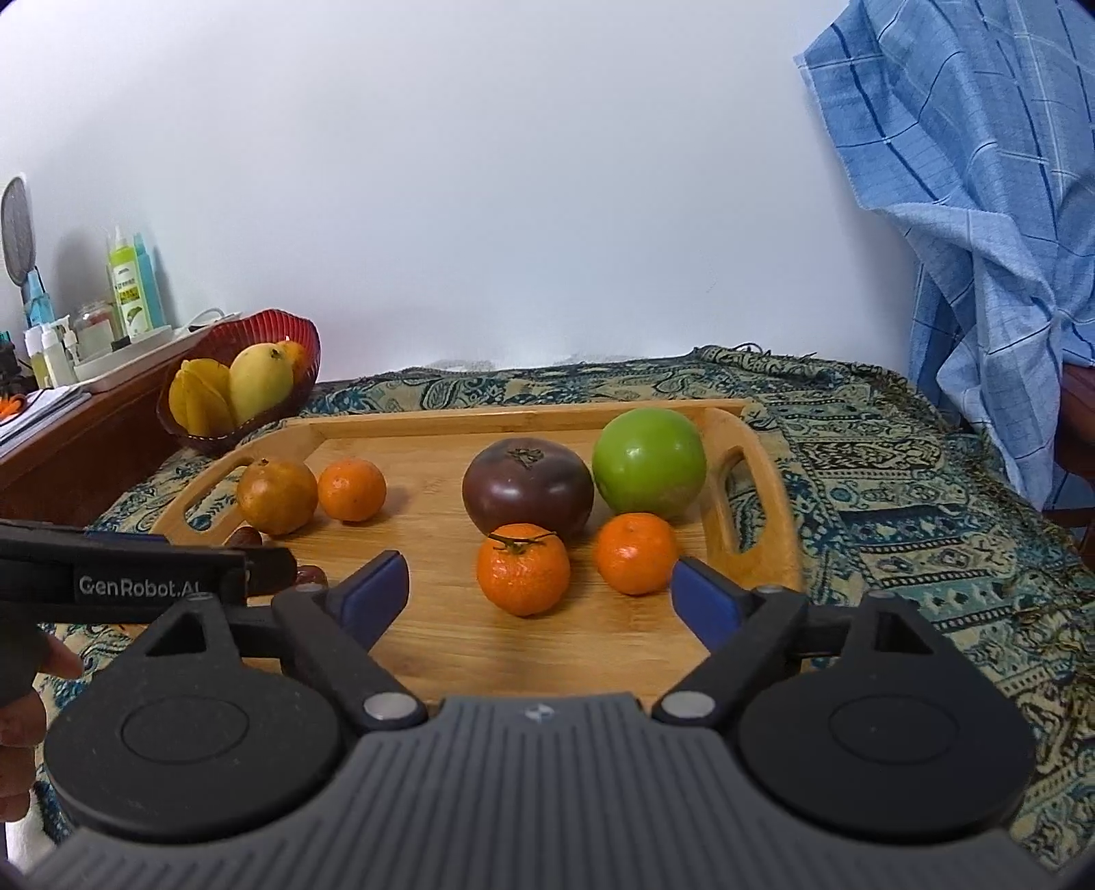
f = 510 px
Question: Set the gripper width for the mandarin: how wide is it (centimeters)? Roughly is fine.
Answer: 4 cm

